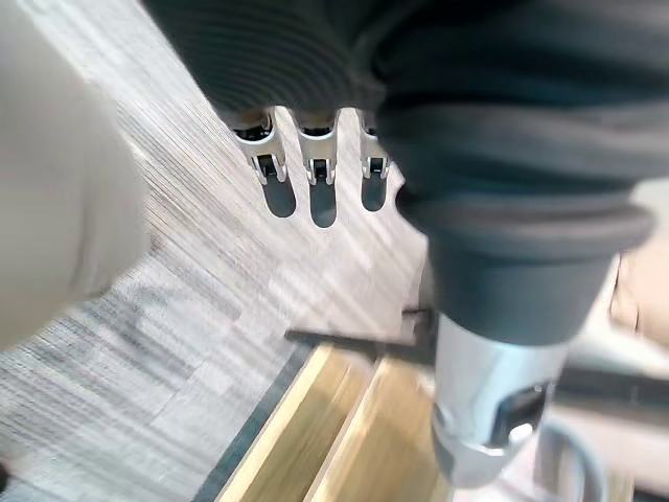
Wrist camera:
the spot at 86,381 further from lens than the spot at 430,28
(yes/no)

yes

the spot at 481,328 further from lens than the spot at 404,398
(yes/no)

no

the spot at 74,49 further from lens than the spot at 470,67
(yes/no)

yes

